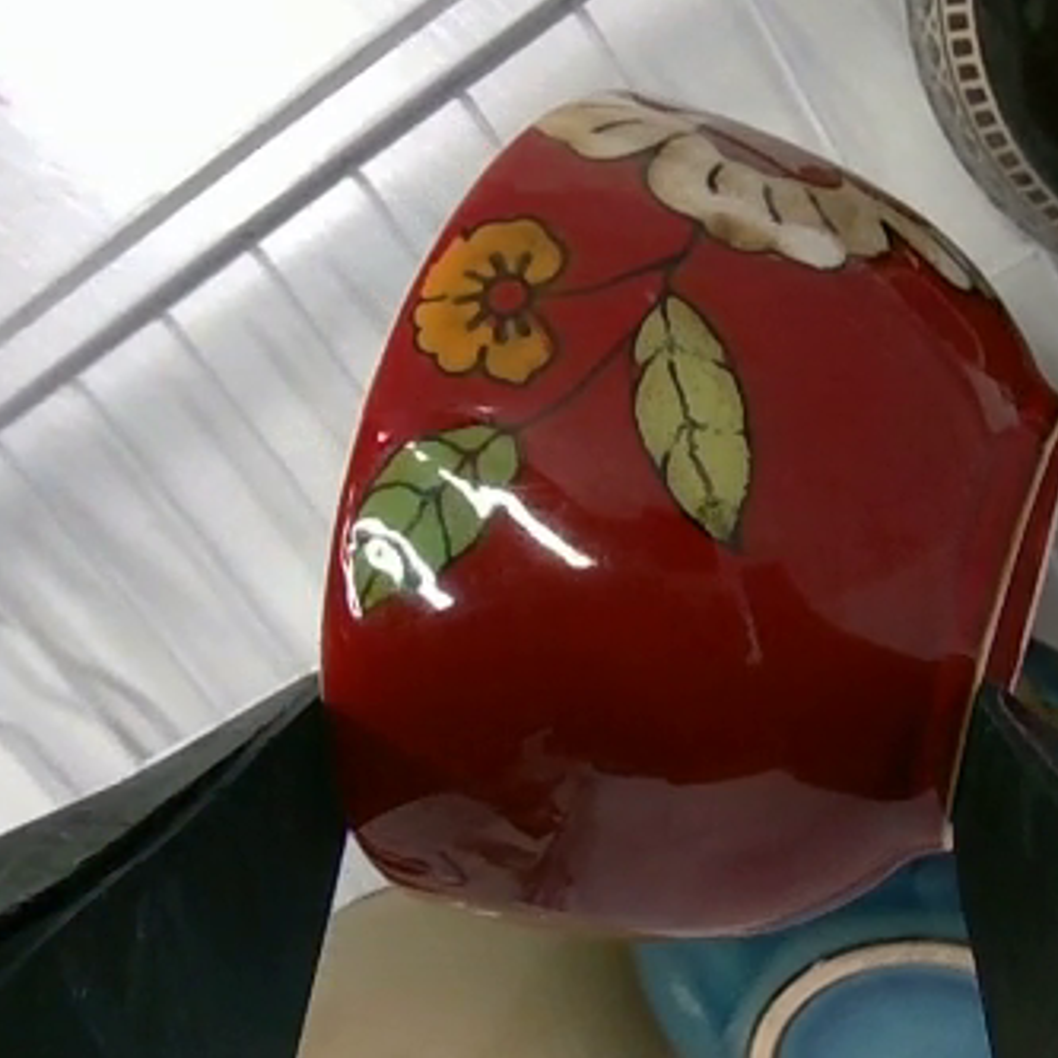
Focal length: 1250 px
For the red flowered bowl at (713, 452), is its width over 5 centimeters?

yes

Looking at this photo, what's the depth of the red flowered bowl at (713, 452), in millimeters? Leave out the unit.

124

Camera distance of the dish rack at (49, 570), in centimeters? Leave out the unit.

33.1

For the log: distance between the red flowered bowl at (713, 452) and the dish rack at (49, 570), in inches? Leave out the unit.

10.6

